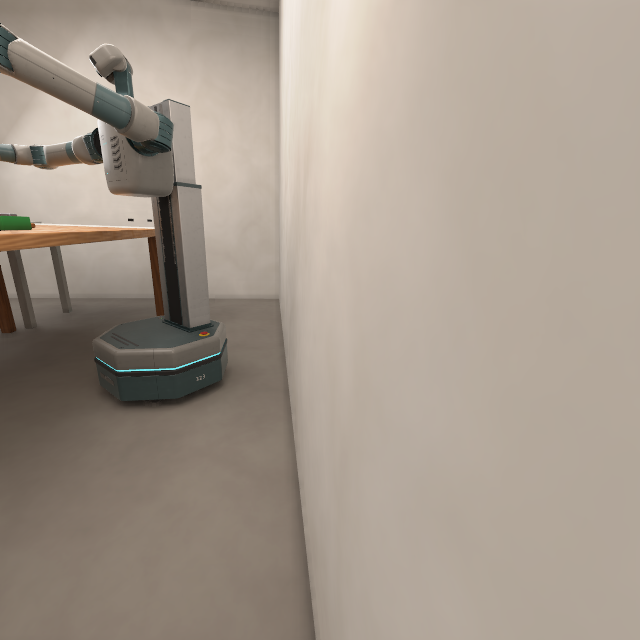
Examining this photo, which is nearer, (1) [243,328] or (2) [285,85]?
(2) [285,85]

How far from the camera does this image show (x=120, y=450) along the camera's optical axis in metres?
1.098

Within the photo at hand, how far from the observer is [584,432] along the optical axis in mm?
81

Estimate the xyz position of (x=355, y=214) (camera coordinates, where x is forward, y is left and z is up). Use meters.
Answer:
(0.301, -0.034, 0.101)

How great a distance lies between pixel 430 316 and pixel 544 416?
74 millimetres

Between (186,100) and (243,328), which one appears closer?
(243,328)

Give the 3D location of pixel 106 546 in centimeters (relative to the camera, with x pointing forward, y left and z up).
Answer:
(77.4, 52.5, -55.7)

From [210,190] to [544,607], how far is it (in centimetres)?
344.9

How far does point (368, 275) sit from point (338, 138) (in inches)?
8.33

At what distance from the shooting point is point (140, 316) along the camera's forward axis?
2636mm

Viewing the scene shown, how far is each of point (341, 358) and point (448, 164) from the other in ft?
0.834

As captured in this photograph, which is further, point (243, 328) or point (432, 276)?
point (243, 328)

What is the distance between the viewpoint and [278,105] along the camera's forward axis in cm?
294.2

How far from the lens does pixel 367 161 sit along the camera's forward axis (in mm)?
262

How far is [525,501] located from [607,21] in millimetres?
132

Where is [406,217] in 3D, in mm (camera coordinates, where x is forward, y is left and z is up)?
(188, -52, 61)

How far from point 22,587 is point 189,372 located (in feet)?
2.593

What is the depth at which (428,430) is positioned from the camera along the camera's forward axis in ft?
0.535

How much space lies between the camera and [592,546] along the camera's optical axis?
8.0 cm

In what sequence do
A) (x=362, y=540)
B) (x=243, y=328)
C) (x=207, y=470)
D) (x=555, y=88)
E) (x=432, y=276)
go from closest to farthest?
1. (x=555, y=88)
2. (x=432, y=276)
3. (x=362, y=540)
4. (x=207, y=470)
5. (x=243, y=328)

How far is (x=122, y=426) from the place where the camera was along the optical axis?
1226 millimetres

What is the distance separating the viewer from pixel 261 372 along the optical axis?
1.717 meters

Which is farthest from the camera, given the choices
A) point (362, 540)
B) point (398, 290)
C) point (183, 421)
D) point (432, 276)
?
point (183, 421)
